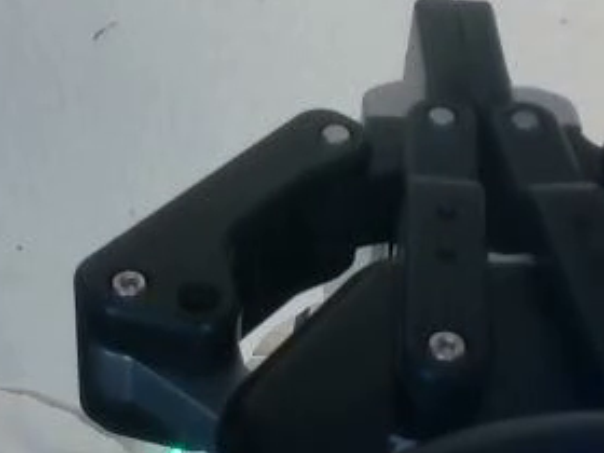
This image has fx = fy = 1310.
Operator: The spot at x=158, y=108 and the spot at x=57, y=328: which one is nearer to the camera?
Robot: the spot at x=158, y=108
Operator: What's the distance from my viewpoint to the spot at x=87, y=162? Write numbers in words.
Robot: seventy-one centimetres
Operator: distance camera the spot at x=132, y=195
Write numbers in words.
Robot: seventy-three centimetres
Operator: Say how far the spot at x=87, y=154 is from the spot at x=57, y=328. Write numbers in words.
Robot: fifteen centimetres
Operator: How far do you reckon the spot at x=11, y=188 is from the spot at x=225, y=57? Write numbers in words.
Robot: fifteen centimetres
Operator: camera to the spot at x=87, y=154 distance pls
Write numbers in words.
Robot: seventy-one centimetres
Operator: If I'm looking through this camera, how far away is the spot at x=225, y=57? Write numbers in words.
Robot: sixty-six centimetres
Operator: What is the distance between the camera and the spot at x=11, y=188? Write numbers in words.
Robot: seventy-three centimetres
